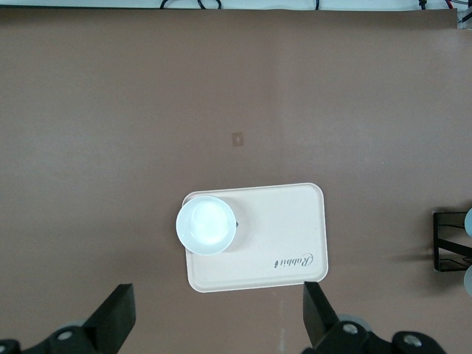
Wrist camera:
[request] From where this photo was taken, how far away is the cup seen at (205, 224)?
[reply] 60.5 centimetres
[request] Compute the lateral displacement of the cup seen at (205, 224) from the center of the fingertips.
[reply] Left: 6.0 centimetres
